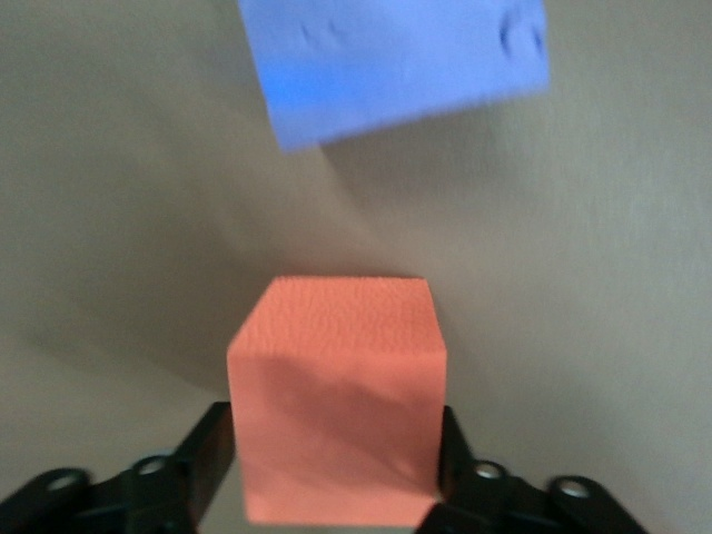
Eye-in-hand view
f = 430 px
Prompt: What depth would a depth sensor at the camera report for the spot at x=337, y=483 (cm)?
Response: roughly 12.6 centimetres

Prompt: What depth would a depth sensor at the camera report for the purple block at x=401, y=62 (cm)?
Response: roughly 8.6 centimetres

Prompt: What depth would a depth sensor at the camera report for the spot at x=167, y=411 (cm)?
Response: roughly 19.3 centimetres

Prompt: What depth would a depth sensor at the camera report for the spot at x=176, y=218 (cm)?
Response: roughly 16.0 centimetres

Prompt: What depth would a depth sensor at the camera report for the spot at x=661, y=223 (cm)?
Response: roughly 15.2 centimetres

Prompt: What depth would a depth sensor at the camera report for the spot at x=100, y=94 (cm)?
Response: roughly 14.6 centimetres

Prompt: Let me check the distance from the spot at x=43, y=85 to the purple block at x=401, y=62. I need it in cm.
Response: roughly 13.3 centimetres

